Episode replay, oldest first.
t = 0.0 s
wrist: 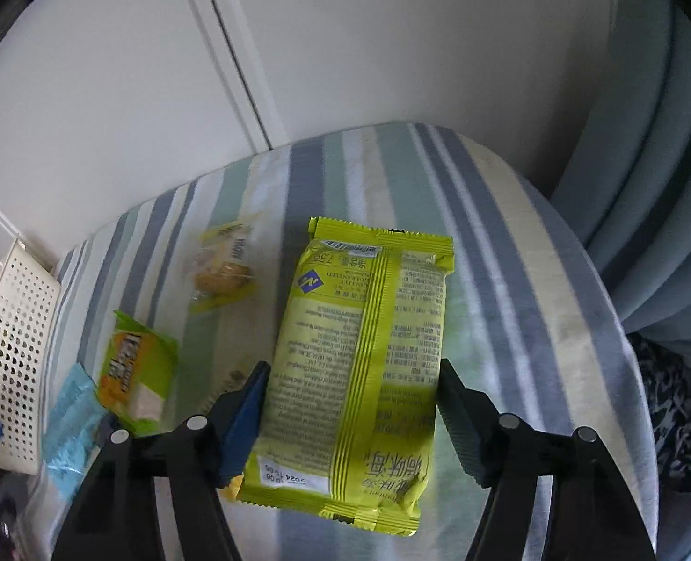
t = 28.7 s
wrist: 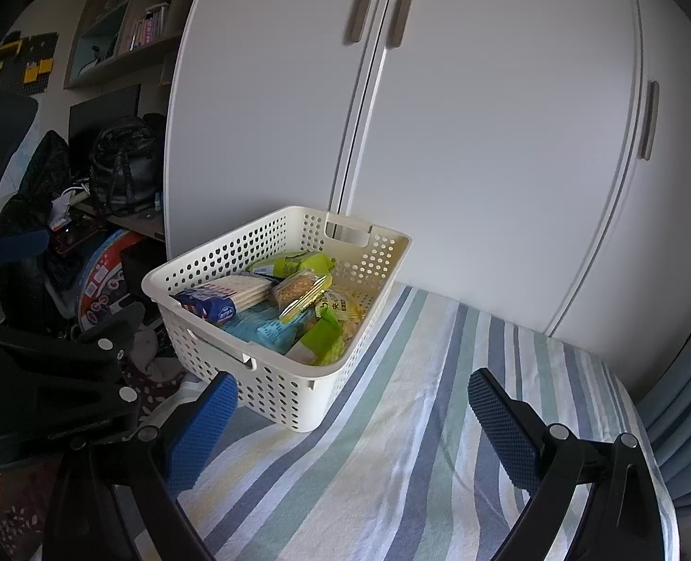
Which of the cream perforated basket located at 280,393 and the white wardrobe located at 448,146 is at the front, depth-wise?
the cream perforated basket
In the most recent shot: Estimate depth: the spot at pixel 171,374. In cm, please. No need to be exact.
roughly 62 centimetres
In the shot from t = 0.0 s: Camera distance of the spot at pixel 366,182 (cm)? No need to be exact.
roughly 22 centimetres
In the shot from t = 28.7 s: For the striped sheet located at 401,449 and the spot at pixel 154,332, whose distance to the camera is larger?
the spot at pixel 154,332
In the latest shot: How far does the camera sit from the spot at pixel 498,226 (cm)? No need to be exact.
roughly 39 centimetres
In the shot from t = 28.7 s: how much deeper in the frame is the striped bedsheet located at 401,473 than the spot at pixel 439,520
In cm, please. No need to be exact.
roughly 6 centimetres
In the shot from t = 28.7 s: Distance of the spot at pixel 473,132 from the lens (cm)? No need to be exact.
roughly 34 centimetres
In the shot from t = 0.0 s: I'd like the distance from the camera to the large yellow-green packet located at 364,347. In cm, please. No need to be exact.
roughly 11 centimetres
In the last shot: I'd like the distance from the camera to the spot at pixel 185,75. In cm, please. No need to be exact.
roughly 42 centimetres
